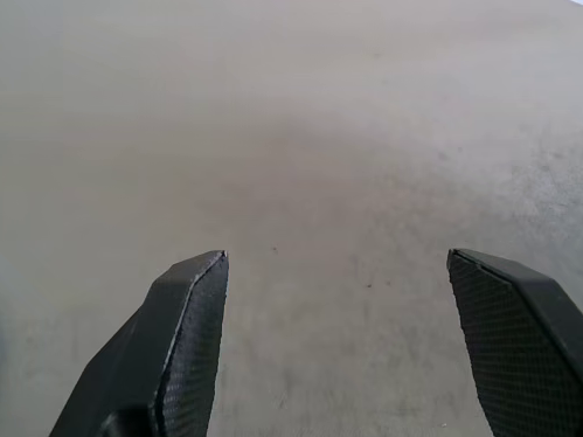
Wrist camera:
[request] In this picture, how far from the camera is the spot at pixel column 491, row 192?
[reply] 10.1 in.
[request] the depth at the spot at pixel column 410, row 179?
[reply] 10.0 in.
[request] Between the spot at pixel column 563, row 353 and the spot at pixel column 391, row 206, which is further from where the shot was taken?
[reply] The spot at pixel column 391, row 206.
